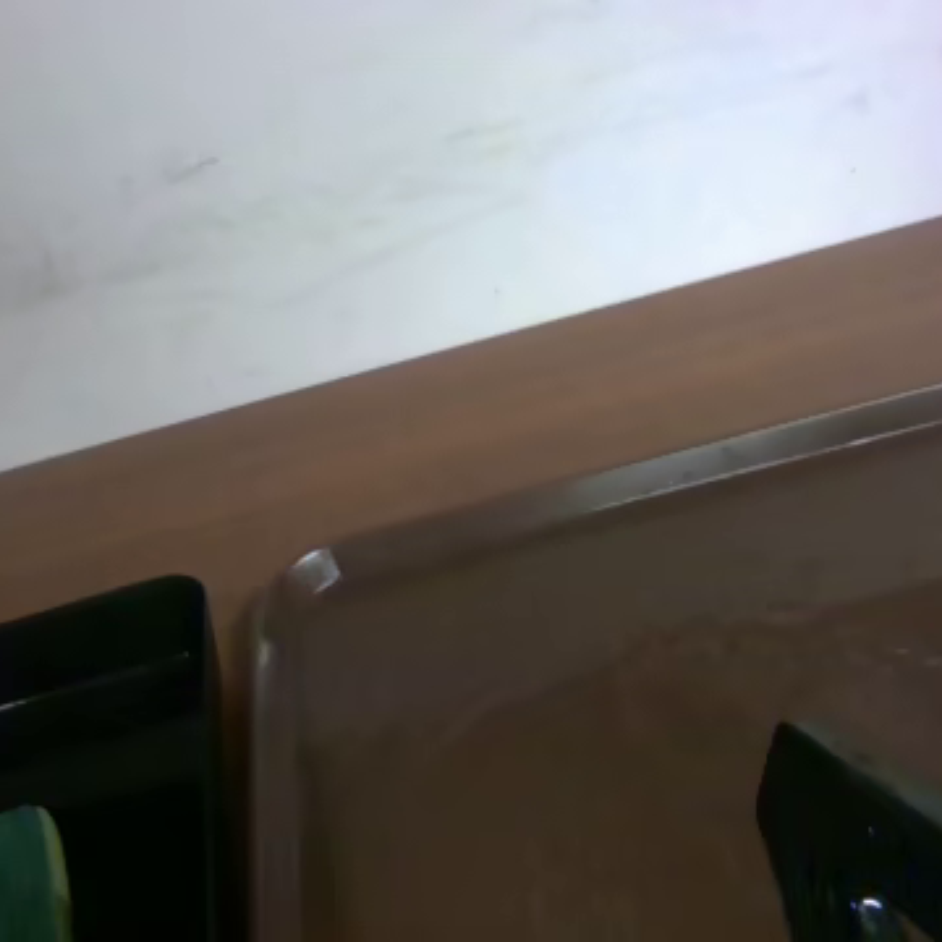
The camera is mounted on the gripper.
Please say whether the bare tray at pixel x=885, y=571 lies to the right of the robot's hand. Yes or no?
yes
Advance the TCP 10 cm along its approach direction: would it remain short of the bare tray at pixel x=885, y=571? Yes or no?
yes
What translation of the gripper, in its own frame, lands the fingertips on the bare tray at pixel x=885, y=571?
right 21.1 cm, down 10.9 cm and forward 21.0 cm
